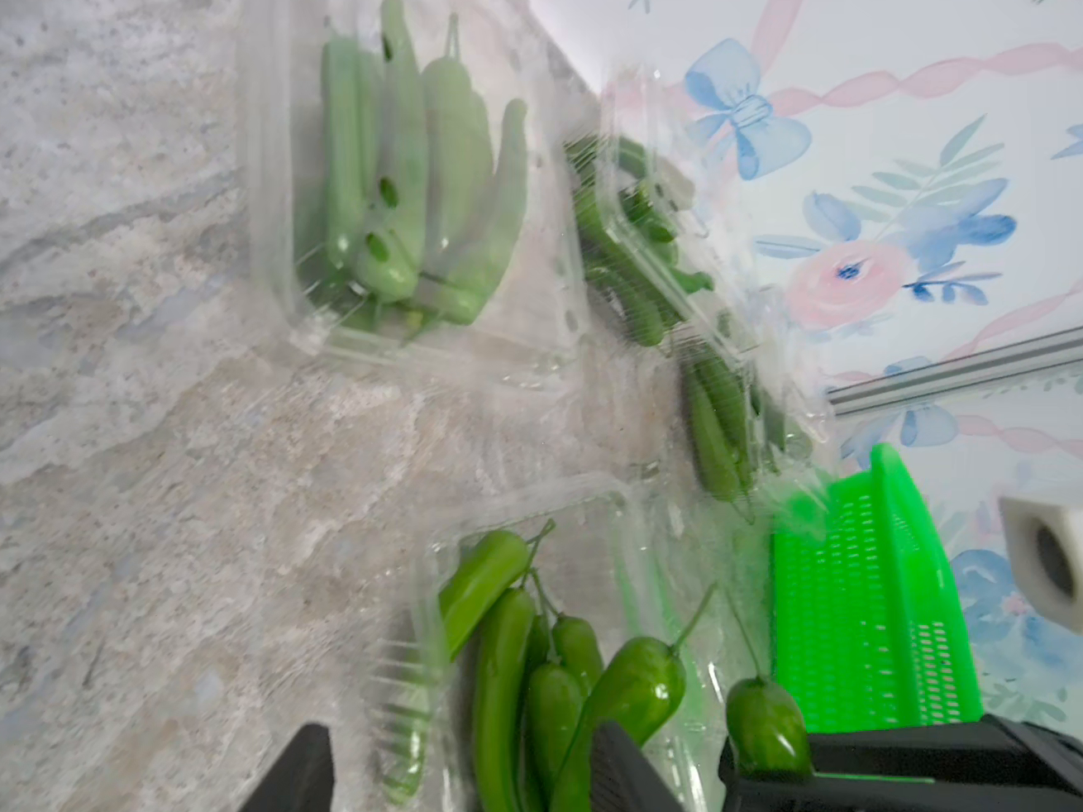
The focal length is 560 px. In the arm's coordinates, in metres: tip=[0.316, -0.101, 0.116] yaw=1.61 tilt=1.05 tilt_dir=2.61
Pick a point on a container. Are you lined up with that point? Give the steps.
Container: pixel (395, 271)
Where the gripper would land if lowered straight down: (228, 702)
Offset right in the image ≈ 0.000 m
Offset up in the image ≈ 0.101 m
Image right, in the arm's axes = (cos(yaw), sin(yaw)) = (cos(1.61), sin(1.61)) = (-0.039, 0.999)
Image up, in the arm's axes = (-sin(yaw), cos(yaw)) = (-0.999, -0.039)
Move = offset right × image right + offset up × image up = 0.000 × (-0.039, 0.999) + 0.101 × (-0.999, -0.039) = (-0.101, -0.004) m
Target = tip + move = (0.316, -0.101) + (-0.101, -0.004) = (0.215, -0.105) m
Distance to move = √((-0.101)² + (-0.004)²) = 0.101 m
Lined up (within 0.02 m)? 0.101 ≥ 0.02, so no
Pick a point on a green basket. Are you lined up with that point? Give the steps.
Green basket: pixel (869, 623)
Where the gripper would land if lowered straight down: (228, 702)
Offset right in the image ≈ 0.425 m
Offset up in the image ≈ 0.025 m
Image right, in the arm's axes = (cos(yaw), sin(yaw)) = (cos(1.61), sin(1.61)) = (-0.039, 0.999)
Image up, in the arm's axes = (-sin(yaw), cos(yaw)) = (-0.999, -0.039)
Move = offset right × image right + offset up × image up = 0.425 × (-0.039, 0.999) + 0.025 × (-0.999, -0.039) = (-0.042, 0.424) m
Target = tip + move = (0.316, -0.101) + (-0.042, 0.424) = (0.274, 0.323) m
Distance to move = √((-0.042)² + 0.424²) = 0.426 m
Lined up (within 0.02 m)? 0.426 ≥ 0.02, so no
